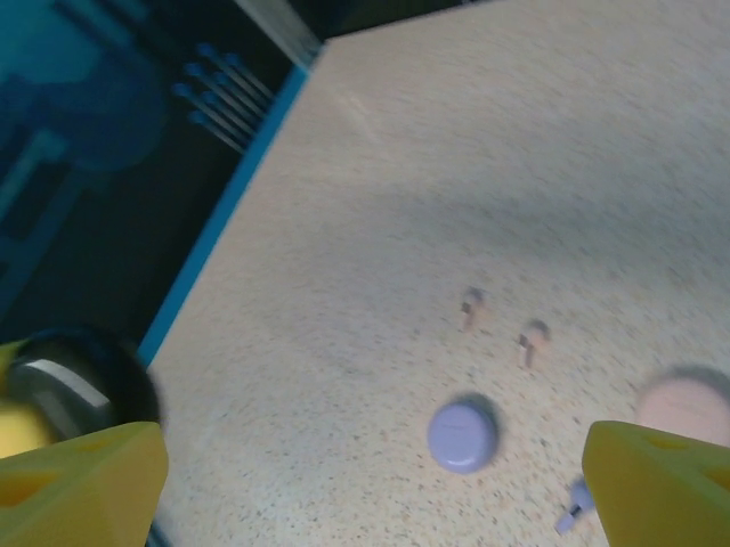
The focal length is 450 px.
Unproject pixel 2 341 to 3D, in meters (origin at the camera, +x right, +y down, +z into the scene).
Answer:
(-0.471, 0.082, 0.572)

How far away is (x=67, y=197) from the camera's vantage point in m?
0.590

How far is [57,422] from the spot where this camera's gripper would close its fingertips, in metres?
0.089

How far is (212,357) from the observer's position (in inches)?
21.68

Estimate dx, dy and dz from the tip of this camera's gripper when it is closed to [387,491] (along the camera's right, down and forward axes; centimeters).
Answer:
(1.5, 13.2, 25.3)

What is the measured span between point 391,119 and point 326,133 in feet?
0.370

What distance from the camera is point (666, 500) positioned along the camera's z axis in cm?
6.8

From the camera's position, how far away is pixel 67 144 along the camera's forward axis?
1.897 feet

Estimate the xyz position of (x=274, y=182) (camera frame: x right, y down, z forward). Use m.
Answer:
(-0.132, -0.137, 0.640)

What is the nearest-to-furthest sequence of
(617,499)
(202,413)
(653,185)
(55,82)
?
(617,499) → (653,185) → (202,413) → (55,82)

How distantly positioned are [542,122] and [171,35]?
1.771ft

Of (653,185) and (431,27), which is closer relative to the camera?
(653,185)

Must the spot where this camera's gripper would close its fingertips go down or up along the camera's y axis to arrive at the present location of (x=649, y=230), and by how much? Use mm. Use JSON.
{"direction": "up", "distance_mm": 68}

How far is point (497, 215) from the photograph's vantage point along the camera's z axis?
15.49 inches

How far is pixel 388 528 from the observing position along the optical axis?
0.333 meters

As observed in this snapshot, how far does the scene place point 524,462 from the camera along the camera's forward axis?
11.74 inches

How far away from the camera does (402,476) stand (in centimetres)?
34.4

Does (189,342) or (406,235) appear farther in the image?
(189,342)

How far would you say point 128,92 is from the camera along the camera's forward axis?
61.4 centimetres

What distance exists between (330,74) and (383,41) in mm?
98

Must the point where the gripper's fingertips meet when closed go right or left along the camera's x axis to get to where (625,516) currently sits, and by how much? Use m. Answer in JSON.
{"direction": "right", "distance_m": 0.045}

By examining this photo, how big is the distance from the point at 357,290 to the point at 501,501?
0.761ft

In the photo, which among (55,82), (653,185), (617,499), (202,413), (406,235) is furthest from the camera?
(55,82)

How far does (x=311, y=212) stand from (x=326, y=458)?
0.294 meters

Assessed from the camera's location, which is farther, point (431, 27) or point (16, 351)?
point (431, 27)

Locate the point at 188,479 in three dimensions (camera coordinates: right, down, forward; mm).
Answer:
(-194, 220, 484)

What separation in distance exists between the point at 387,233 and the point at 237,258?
0.249 metres
